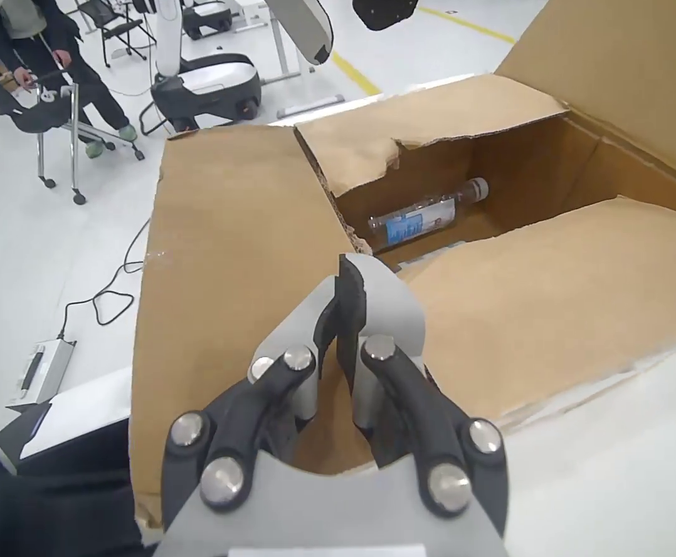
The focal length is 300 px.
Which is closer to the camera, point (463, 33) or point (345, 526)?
point (345, 526)

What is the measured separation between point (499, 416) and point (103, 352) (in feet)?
4.27

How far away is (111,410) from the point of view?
0.58 metres

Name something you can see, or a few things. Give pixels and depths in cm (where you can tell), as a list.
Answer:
- wheeled chair (47,116): 148.3 cm
- clear bottle (419,217)

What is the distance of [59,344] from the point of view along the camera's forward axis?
1009mm

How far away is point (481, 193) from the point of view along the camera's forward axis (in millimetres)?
370

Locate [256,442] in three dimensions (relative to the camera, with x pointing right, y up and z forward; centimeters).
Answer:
(-1.8, -3.6, 6.6)

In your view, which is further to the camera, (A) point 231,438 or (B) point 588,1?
(B) point 588,1

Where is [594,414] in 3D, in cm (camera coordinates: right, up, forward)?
(23.0, -12.2, 25.2)

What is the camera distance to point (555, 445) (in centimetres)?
24.4

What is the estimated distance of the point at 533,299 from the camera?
0.523ft

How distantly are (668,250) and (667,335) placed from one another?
67 mm

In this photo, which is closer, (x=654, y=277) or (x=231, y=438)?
(x=231, y=438)

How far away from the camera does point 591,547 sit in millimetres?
199

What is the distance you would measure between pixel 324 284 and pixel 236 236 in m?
0.09

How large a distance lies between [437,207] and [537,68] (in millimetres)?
166

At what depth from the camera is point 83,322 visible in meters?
1.13

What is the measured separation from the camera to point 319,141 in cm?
26.1
